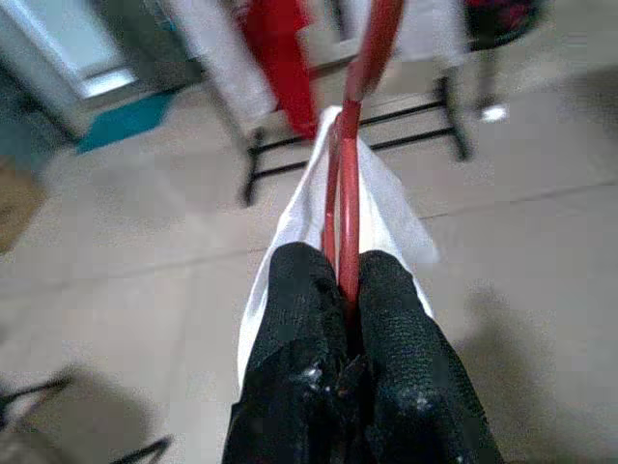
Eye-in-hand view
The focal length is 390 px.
From where the picture was taken, pixel (x=226, y=27) is about 88.6 cm away.
The vector from pixel (x=335, y=284) to pixel (x=191, y=34) has a length of 106.8 cm.
In this photo, of pixel (x=76, y=443) and pixel (x=410, y=329), the one closer to the camera is pixel (x=410, y=329).
In this image, the depth of pixel (x=191, y=34) is roughly 97.2 cm.
The segment joining pixel (x=76, y=443) and pixel (x=525, y=186) has a length of 120.9 cm.
Seen from the camera, of pixel (x=525, y=186) and pixel (x=379, y=333) the further one is pixel (x=525, y=186).
From the viewpoint of this photo, pixel (x=335, y=284) is 7.5 cm away.
A string stretched from pixel (x=410, y=329) to pixel (x=226, y=27) would measure 97.1 cm.
